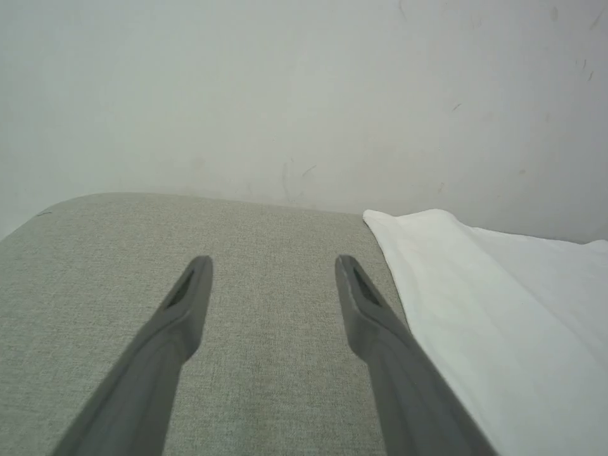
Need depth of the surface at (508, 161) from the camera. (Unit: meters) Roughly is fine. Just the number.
0.56
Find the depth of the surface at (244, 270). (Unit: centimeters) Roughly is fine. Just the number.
28
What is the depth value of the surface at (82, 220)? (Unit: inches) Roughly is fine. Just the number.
12
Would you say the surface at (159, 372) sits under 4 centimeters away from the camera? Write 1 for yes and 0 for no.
0
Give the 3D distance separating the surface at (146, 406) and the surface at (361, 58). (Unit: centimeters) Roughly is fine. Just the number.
53
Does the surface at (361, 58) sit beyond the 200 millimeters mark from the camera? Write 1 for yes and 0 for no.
1
